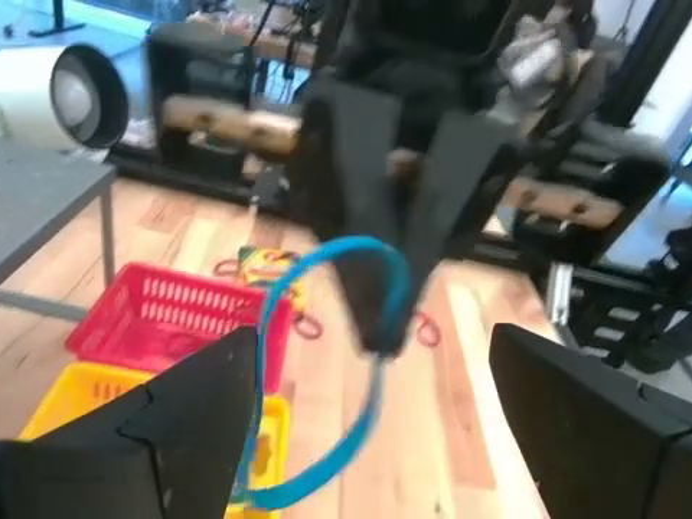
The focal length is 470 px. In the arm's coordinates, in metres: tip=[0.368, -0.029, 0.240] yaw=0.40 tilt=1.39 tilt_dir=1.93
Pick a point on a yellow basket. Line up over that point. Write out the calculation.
Yellow basket: at (91, 384)
Spot straight below the gripper: (382, 345)
Error right in the picture ≈ -0.137 m
Error up in the picture ≈ 0.145 m (as if seen from straight overhead; perspective puts the point's pixel below the landing spot)
Picture right, in the arm's axes = (cos(yaw), sin(yaw)) = (cos(0.40), sin(0.40)) = (0.921, 0.389)
Picture up, in the arm's axes = (-sin(yaw), cos(yaw)) = (-0.389, 0.921)
Move = error right × picture right + error up × picture up = -0.137 × (0.921, 0.389) + 0.145 × (-0.389, 0.921) = (-0.183, 0.080) m
Target = tip + move = (0.368, -0.029) + (-0.183, 0.080) = (0.185, 0.051) m
Distance to move = √((-0.183)² + 0.080²) = 0.200 m
Lined up already (within 0.02 m)? 0.200 ≥ 0.02, so no
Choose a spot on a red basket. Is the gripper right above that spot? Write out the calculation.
Red basket: at (165, 310)
Spot straight below the gripper: (382, 345)
Error right in the picture ≈ -0.124 m
Error up in the picture ≈ 0.262 m
Picture right, in the arm's axes = (cos(yaw), sin(yaw)) = (cos(0.40), sin(0.40)) = (0.921, 0.389)
Picture up, in the arm's axes = (-sin(yaw), cos(yaw)) = (-0.389, 0.921)
Move = error right × picture right + error up × picture up = -0.124 × (0.921, 0.389) + 0.262 × (-0.389, 0.921) = (-0.216, 0.193) m
Target = tip + move = (0.368, -0.029) + (-0.216, 0.193) = (0.152, 0.164) m
Distance to move = √((-0.216)² + 0.193²) = 0.290 m
Lined up (within 0.02 m)? 0.290 ≥ 0.02, so no
